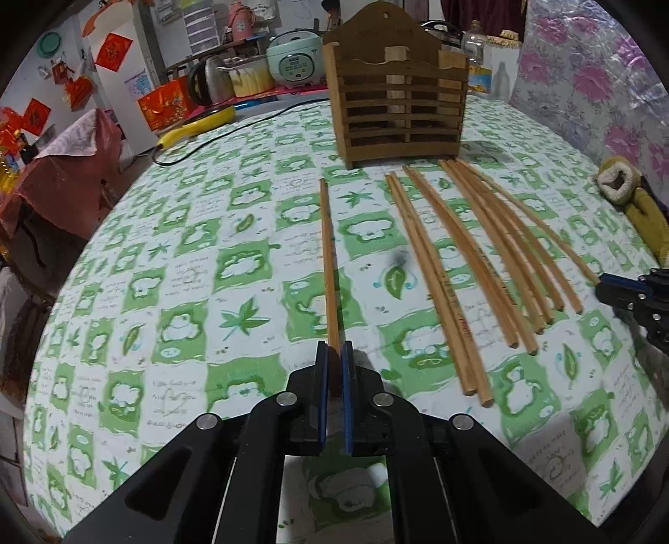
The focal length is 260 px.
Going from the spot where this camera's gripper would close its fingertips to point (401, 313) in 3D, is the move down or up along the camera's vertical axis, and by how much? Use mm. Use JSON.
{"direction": "up", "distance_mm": 19}

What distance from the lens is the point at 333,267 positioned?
0.17m

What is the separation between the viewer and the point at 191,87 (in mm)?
630

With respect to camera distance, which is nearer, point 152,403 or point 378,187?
point 152,403

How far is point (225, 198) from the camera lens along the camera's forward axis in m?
0.24

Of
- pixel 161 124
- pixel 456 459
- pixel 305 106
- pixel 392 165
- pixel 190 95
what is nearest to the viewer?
pixel 456 459

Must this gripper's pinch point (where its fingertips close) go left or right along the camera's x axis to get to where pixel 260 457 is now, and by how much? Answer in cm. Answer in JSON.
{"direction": "left", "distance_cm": 1.9}

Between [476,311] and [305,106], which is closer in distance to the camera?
[476,311]

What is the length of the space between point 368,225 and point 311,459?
6.20 inches

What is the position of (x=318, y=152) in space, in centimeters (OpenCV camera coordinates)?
(-2.0, -16.1, 28.4)

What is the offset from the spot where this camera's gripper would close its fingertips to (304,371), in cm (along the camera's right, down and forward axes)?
(-1.2, 0.0, -3.3)

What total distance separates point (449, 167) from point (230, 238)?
234mm

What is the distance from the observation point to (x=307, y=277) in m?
0.16

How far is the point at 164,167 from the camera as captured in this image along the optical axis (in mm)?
356

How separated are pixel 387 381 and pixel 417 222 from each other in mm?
122

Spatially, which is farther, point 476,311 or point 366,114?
point 366,114

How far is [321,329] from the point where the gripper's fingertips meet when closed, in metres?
0.01

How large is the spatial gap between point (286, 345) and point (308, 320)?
0.062ft

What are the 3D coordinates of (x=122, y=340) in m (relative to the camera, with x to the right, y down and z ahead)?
(-0.156, 0.040, 0.137)

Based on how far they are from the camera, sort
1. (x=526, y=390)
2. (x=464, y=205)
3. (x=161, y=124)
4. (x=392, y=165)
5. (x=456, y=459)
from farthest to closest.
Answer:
(x=161, y=124), (x=392, y=165), (x=464, y=205), (x=526, y=390), (x=456, y=459)

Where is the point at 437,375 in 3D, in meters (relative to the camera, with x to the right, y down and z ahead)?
(0.050, 0.045, 0.115)

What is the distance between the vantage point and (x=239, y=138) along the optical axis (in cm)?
37.1

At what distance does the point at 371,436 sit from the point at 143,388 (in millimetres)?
137

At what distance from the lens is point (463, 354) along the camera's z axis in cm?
11.7

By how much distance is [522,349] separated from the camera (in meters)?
0.12

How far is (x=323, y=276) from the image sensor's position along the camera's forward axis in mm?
160

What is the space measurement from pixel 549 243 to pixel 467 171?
4.81 inches
